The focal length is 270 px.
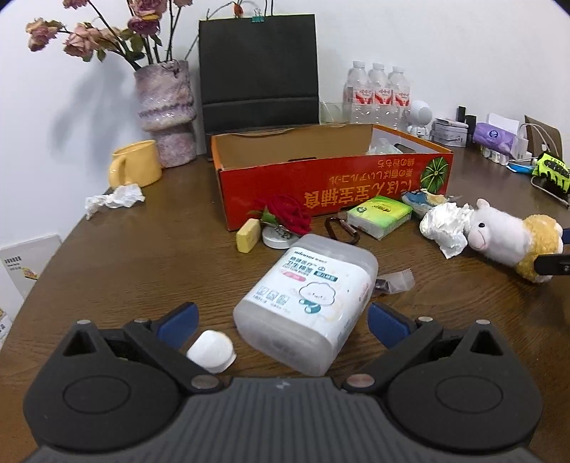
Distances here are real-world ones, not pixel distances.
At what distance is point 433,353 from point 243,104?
1.843 ft

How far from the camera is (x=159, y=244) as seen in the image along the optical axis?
0.926 ft

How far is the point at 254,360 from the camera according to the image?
0.521ft

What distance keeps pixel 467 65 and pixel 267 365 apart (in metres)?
1.07

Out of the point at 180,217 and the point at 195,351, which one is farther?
the point at 180,217

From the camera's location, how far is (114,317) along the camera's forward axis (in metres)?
0.19

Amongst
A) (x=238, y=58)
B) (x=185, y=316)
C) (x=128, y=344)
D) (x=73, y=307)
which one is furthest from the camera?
(x=238, y=58)

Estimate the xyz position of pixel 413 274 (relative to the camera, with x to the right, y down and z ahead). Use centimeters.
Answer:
(11.7, 3.2, 21.8)

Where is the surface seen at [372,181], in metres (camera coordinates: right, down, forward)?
(0.108, -0.069, 0.306)

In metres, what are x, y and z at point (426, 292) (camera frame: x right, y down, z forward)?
(0.119, 0.046, 0.197)

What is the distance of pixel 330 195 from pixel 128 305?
0.790ft

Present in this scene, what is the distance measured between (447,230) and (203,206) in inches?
12.08

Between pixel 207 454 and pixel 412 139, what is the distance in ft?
1.61

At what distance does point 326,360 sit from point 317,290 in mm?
41

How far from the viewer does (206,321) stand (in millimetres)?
189

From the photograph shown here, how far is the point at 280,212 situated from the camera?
23.5cm

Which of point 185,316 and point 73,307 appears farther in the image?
point 73,307

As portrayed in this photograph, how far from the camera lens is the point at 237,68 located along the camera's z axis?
0.47m

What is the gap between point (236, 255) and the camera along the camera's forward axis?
0.26 meters

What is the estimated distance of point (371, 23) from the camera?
0.54m

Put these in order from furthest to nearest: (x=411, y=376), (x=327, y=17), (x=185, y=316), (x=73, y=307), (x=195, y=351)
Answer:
(x=327, y=17) → (x=73, y=307) → (x=195, y=351) → (x=185, y=316) → (x=411, y=376)

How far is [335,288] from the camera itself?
0.15 metres

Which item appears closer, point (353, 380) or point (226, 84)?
point (353, 380)
